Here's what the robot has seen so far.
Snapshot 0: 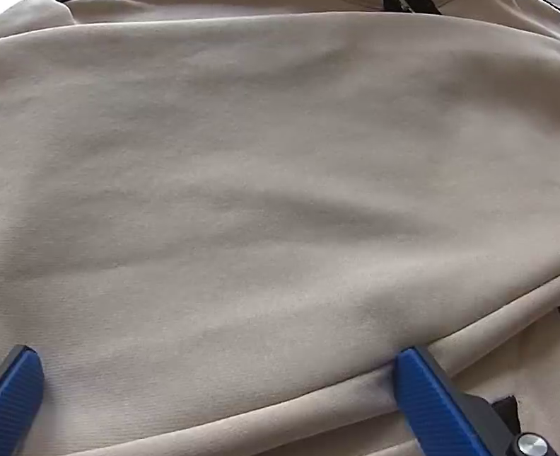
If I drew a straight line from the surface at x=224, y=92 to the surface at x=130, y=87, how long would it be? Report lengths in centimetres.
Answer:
3.5 centimeters.
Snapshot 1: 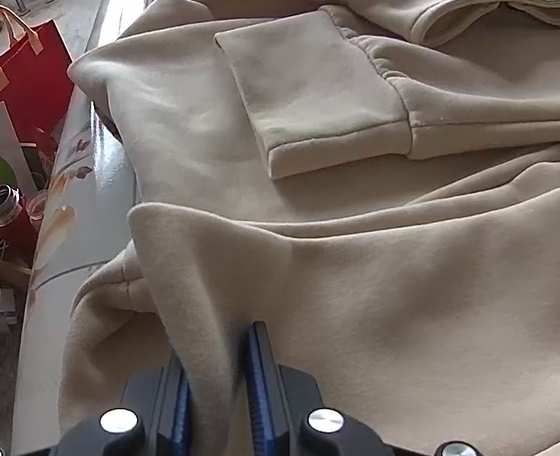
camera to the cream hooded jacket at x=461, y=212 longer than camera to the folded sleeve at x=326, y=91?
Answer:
No.
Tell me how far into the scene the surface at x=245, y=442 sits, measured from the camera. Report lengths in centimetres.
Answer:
10.9 centimeters.
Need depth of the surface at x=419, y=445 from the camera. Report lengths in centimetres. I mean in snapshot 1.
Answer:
11.0 centimeters.
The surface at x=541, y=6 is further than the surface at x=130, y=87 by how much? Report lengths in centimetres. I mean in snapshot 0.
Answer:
12.9 centimeters.
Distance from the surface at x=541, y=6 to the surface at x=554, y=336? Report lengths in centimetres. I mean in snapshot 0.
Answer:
29.0 centimeters.
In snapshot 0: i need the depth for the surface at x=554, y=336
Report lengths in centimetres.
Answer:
12.8 centimeters.
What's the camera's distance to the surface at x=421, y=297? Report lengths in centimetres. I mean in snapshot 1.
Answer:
13.5 centimeters.
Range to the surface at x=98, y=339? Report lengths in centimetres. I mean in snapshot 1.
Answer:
13.1 centimeters.
